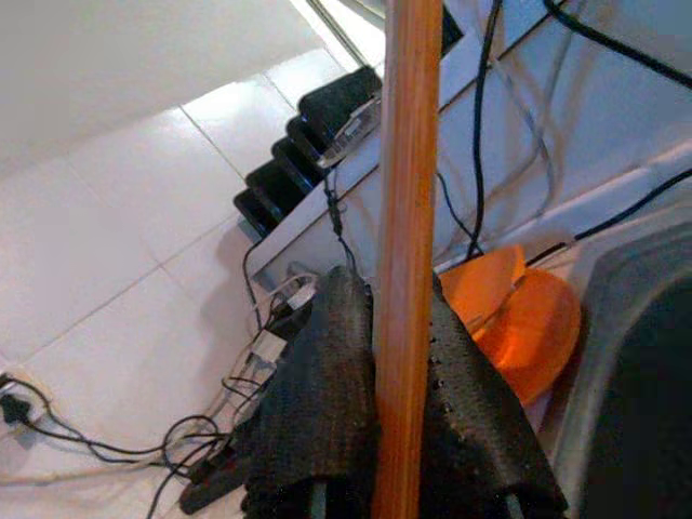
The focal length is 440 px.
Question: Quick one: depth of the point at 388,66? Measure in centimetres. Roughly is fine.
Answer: 7 centimetres

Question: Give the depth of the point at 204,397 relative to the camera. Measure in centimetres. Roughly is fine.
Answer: 79 centimetres

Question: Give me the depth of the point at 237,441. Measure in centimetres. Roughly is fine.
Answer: 59 centimetres

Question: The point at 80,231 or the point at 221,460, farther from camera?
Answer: the point at 80,231

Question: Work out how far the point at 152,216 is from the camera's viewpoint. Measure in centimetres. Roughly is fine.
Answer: 86 centimetres

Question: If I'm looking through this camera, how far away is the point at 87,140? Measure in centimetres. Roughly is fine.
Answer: 85 centimetres

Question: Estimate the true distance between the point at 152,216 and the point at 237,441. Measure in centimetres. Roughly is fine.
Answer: 49 centimetres

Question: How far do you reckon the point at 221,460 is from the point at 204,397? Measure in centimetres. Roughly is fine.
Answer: 20 centimetres

